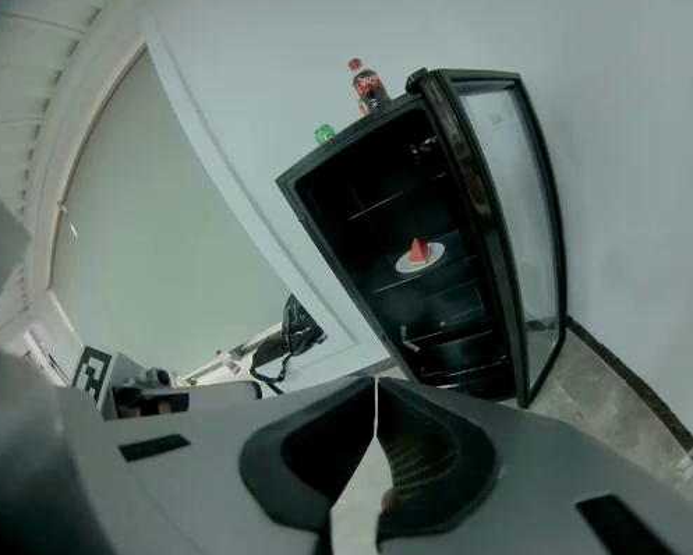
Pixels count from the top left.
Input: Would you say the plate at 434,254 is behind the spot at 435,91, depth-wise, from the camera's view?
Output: yes
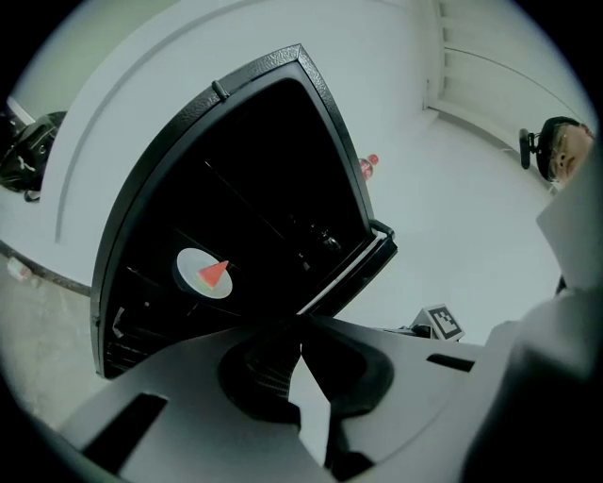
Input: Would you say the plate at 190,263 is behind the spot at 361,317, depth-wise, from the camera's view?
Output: no
